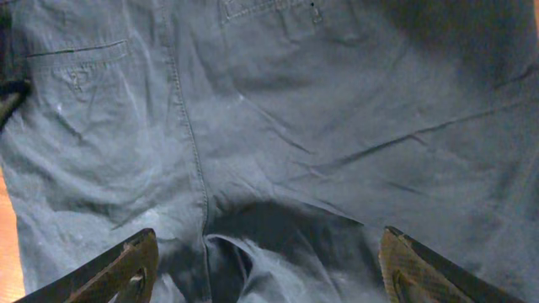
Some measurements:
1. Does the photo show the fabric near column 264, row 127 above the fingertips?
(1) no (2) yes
(2)
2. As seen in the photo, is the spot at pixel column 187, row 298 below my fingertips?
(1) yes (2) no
(1)
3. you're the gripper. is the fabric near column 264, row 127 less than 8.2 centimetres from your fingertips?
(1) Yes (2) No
(2)
